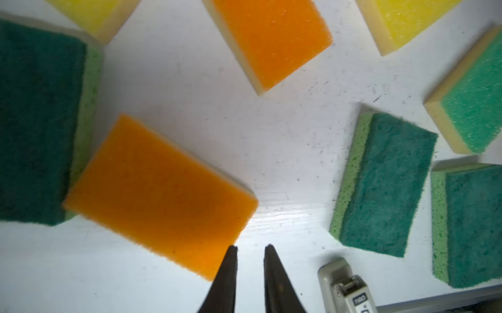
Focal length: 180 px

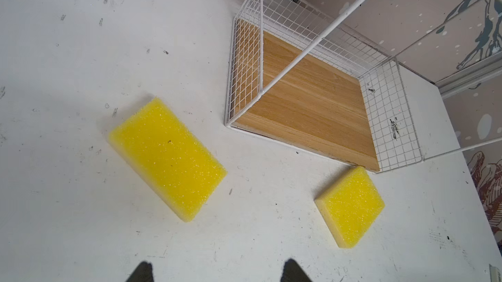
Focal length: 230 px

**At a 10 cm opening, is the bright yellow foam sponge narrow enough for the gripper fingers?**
yes

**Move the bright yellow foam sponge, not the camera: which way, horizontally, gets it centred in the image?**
right

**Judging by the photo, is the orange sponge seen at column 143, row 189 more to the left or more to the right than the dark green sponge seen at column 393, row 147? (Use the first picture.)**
left

